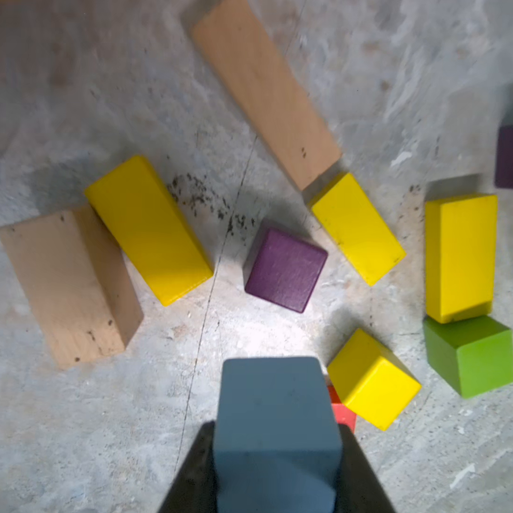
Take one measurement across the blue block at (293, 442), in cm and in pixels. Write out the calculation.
Actual size ≈ 3.2 cm
Opposite edges: (212, 445), (341, 441)
Size in the image = √((341 - 212)² + (445 - 441)²) = 129 px
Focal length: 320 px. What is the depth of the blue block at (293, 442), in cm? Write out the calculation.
Depth = focal length · actual size / size in the image = 320 · 3.2 / 129 = 7.9 cm
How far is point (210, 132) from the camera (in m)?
0.15
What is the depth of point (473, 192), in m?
0.17
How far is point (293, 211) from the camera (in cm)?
16.2
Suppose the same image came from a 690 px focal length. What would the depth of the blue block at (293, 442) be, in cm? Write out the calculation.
Depth = focal length · actual size / size in the image = 690 · 3.2 / 129 = 17.1 cm
